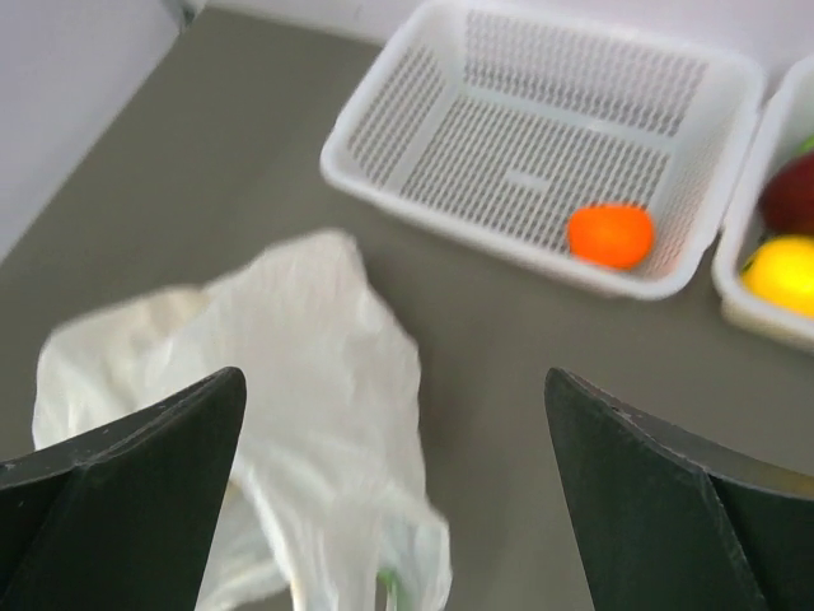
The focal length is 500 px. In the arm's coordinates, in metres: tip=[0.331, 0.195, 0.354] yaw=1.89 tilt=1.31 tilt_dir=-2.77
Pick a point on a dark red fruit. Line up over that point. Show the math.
Dark red fruit: pixel (786, 197)
Where the gripper would land: (460, 487)
Error right in the picture ≈ 0.284 m
Error up in the picture ≈ 0.214 m
Picture right, in the arm's axes = (cos(yaw), sin(yaw)) = (cos(1.89), sin(1.89)) = (-0.314, 0.949)
Picture up, in the arm's axes = (-sin(yaw), cos(yaw)) = (-0.949, -0.314)
Move = error right × picture right + error up × picture up = 0.284 × (-0.314, 0.949) + 0.214 × (-0.949, -0.314) = (-0.292, 0.202) m
Target = tip + move = (0.331, 0.195) + (-0.292, 0.202) = (0.039, 0.397) m
Length of the move = √((-0.292)² + 0.202²) = 0.355 m
Lined up before moving (within 0.02 m)? 0.355 ≥ 0.02, so no
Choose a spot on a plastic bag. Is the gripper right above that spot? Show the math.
Plastic bag: pixel (326, 512)
Where the gripper would land: (460, 487)
Error right in the picture ≈ -0.064 m
Error up in the picture ≈ -0.031 m
Picture right, in the arm's axes = (cos(yaw), sin(yaw)) = (cos(1.89), sin(1.89)) = (-0.314, 0.949)
Picture up, in the arm's axes = (-sin(yaw), cos(yaw)) = (-0.949, -0.314)
Move = error right × picture right + error up × picture up = -0.064 × (-0.314, 0.949) + (-0.031) × (-0.949, -0.314) = (0.050, -0.051) m
Target = tip + move = (0.331, 0.195) + (0.050, -0.051) = (0.381, 0.144) m
Length of the move = √(0.050² + (-0.051)²) = 0.071 m
Lined up (within 0.02 m)? 0.071 ≥ 0.02, so no
